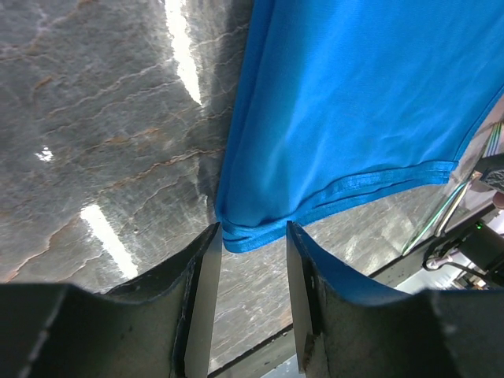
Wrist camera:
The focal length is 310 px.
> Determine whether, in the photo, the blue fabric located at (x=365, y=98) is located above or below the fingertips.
above
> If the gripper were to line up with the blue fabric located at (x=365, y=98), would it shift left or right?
right
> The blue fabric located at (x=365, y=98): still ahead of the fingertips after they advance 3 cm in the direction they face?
yes
